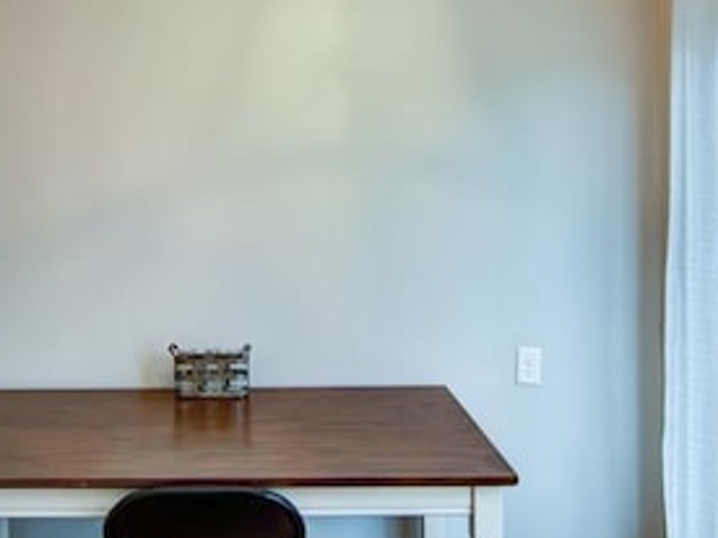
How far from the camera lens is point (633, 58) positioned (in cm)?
269

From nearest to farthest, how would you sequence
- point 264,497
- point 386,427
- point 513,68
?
point 264,497
point 386,427
point 513,68

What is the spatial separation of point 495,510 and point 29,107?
1849mm

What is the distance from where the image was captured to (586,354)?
9.07 feet

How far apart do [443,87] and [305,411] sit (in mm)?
1108

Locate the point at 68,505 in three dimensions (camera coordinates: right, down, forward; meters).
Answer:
(-0.64, 0.52, 1.82)

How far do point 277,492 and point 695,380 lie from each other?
118 centimetres

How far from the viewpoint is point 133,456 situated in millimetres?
1972

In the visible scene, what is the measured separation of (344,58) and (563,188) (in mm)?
815

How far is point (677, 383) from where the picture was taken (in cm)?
241

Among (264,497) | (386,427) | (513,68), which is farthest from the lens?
(513,68)

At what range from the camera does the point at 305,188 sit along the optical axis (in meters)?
2.65

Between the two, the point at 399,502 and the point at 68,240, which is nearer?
the point at 399,502

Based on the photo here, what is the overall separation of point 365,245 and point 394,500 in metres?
1.01

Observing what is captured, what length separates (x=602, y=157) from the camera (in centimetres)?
270

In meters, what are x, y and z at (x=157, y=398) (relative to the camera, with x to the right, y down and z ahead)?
(-0.63, 0.40, 2.55)

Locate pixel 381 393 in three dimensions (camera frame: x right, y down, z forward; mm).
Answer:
(61, 381, 2619)

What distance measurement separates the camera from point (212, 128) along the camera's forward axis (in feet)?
8.58

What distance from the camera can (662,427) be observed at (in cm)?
278

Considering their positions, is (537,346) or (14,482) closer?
(14,482)

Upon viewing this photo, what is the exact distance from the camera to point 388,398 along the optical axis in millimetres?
2557

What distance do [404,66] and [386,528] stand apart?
149cm

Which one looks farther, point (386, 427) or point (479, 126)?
point (479, 126)
